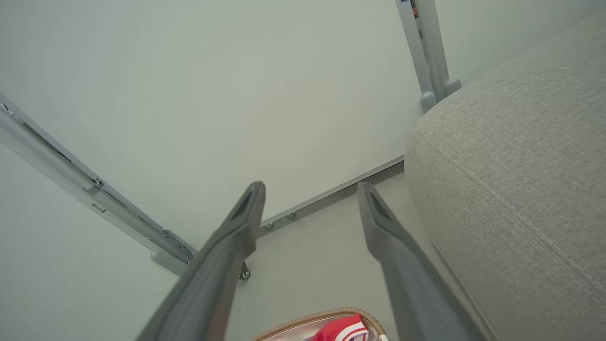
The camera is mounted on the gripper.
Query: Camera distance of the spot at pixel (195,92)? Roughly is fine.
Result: 59 centimetres.
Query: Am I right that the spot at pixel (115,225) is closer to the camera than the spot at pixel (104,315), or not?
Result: Nope.
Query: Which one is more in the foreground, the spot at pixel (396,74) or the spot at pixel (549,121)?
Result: The spot at pixel (549,121).
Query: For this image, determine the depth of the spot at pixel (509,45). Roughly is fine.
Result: 57 centimetres.
